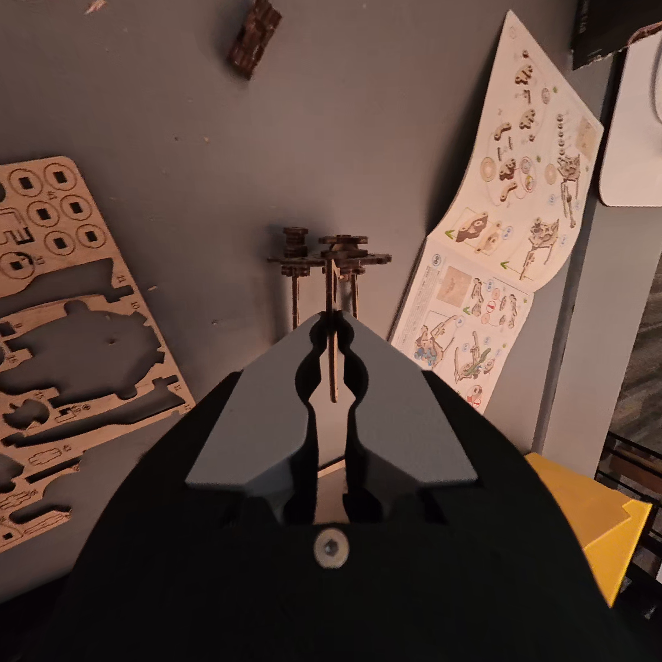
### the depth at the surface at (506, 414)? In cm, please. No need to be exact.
It's roughly 32 cm from the lens.

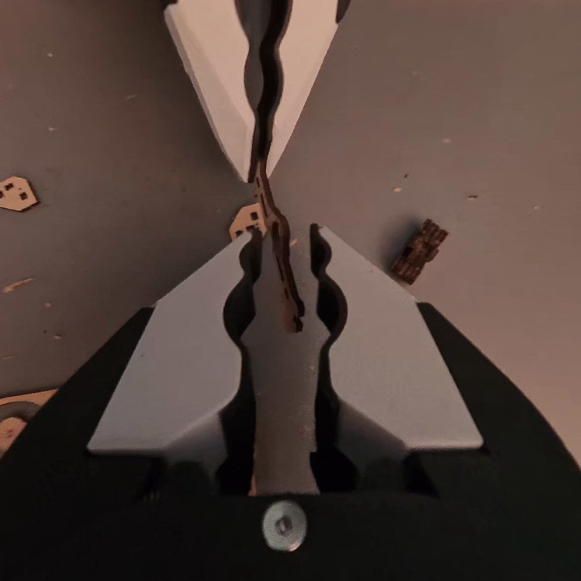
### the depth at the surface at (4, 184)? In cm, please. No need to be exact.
It's roughly 19 cm from the lens.

